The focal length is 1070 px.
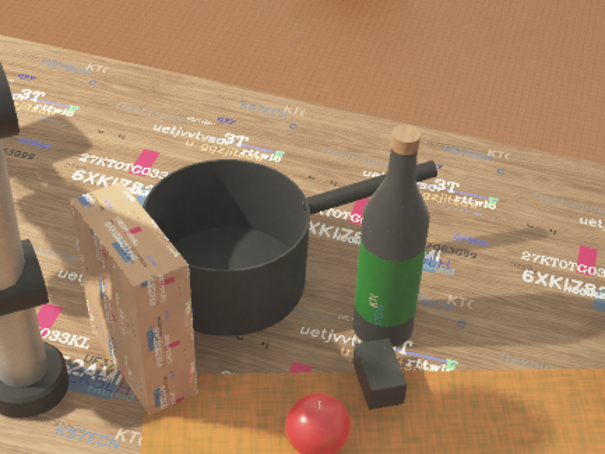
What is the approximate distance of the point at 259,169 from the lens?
1376mm

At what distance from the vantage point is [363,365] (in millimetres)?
1236

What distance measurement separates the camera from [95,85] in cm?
167.4

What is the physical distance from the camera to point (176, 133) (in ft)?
5.239

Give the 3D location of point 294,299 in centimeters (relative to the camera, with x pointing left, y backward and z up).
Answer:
(1.0, -133.5, -9.0)

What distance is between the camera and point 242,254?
55.53 inches

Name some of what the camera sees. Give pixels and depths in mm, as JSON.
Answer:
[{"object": "box", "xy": [379, 373], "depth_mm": 1227}, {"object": "pot", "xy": [245, 233], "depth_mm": 1440}]

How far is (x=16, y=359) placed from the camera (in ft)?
3.853

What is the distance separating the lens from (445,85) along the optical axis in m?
2.912

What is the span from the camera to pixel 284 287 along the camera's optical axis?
129.3 centimetres
